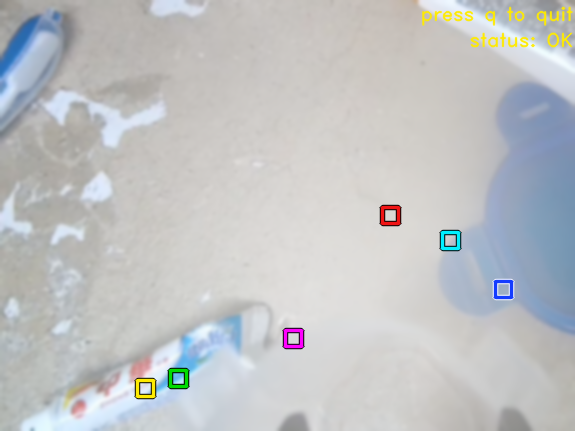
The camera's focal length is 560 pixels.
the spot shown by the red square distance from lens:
25.4 cm
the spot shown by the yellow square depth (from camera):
25.2 cm
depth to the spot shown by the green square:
25.3 cm
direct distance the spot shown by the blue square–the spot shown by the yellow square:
14.9 cm
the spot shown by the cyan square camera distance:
24.4 cm
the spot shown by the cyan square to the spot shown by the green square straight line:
12.4 cm
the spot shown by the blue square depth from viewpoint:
23.0 cm
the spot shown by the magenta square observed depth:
25.4 cm
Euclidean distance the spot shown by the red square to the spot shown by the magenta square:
6.4 cm
